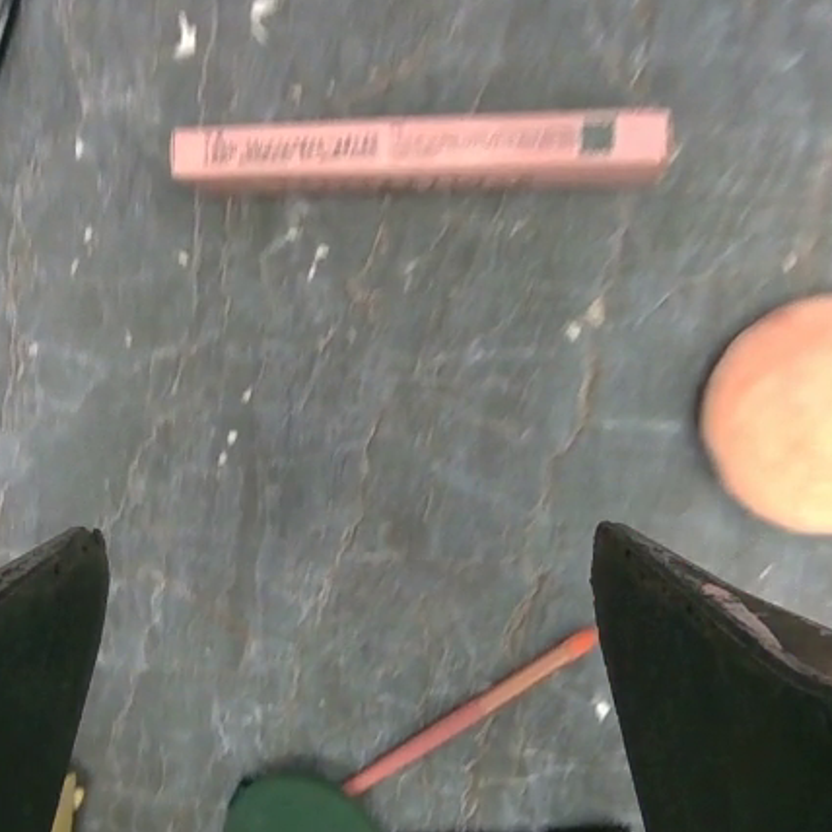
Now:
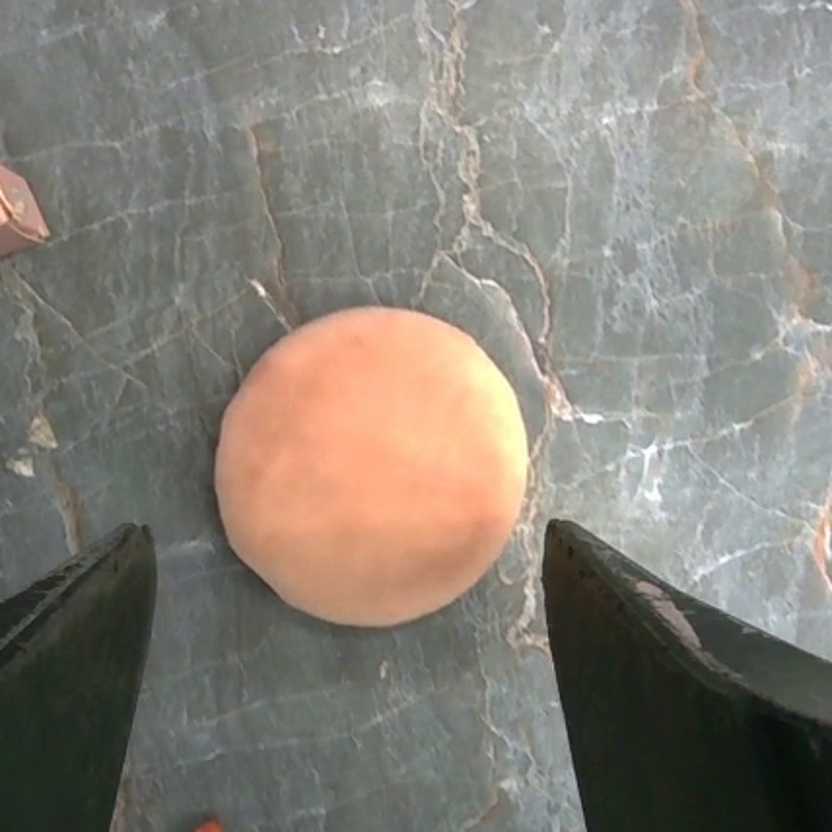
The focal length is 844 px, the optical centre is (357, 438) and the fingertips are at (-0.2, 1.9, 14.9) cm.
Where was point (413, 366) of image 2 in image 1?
out of view
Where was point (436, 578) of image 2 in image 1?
out of view
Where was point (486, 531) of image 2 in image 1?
out of view
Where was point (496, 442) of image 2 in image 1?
out of view
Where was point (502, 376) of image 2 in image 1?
out of view
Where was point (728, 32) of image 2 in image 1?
out of view
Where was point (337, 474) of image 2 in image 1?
[807, 403]
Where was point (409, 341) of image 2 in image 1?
out of view
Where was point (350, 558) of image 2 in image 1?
[790, 468]
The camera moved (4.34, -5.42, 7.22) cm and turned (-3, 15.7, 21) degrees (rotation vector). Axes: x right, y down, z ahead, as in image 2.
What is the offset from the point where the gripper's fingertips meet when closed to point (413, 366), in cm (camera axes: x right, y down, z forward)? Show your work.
Match in image 1: out of view, so can't triangulate
Estimated depth ≈ 15.1 cm
Right of the camera = (x − centre x) × depth / focal length = (413 − 357) × 15.1 / 844 = 1.0 cm
Down from the camera = (y − centre y) × depth / focal length = (366 − 438) × 15.1 / 844 = -1.3 cm
Offset = (right, down, depth) − fingertips = (1.0, -1.3, 15.1) − (-0.2, 1.9, 14.9) = (1.2, -3.2, 0.2) cm
If I closed now, would that point be between the fingertips? no
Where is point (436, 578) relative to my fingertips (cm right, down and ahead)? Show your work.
Match in image 1: out of view, so can't triangulate
Estimated depth ≈ 15.8 cm
Right of the camera = (x − centre x) × depth / focal length = (436 − 357) × 15.8 / 844 = 1.5 cm
Down from the camera = (y − centre y) × depth / focal length = (578 − 438) × 15.8 / 844 = 2.6 cm
Offset = (right, down, depth) − fingertips = (1.5, 2.6, 15.8) − (-0.2, 1.9, 14.9) = (1.7, 0.7, 0.9) cm
If I closed now, would that point be between the fingertips? maybe
